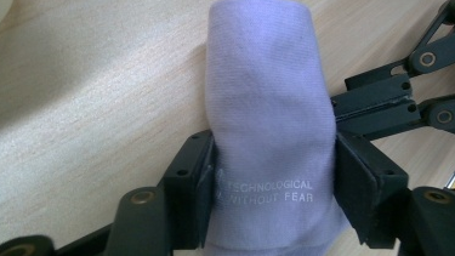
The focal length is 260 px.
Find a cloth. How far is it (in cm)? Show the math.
Pixel: (265, 97)
Endpoints: (213, 136), (333, 137)
Apparent span = √((333 - 213)² + (137 - 136)²) = 120 px
Real span ≈ 3.8 cm
Distance = focal length · real span / apparent span = 260 · 3.8 / 120 = 8.2 cm
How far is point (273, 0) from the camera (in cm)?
7.3
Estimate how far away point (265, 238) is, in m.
0.080
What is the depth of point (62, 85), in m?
0.088
